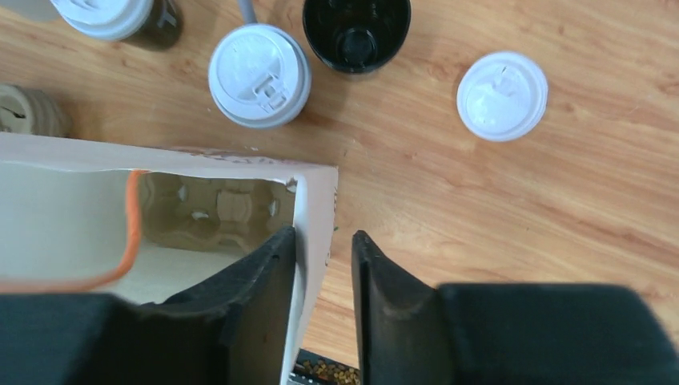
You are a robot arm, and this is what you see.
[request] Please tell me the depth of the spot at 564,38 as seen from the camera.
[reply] About 36.9 centimeters from the camera.
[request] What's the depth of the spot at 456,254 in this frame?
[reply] Estimated at 39.7 centimeters.
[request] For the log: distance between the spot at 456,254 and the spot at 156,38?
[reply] About 40.3 centimeters, straight-line.
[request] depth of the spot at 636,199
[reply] Close to 37.9 centimeters.
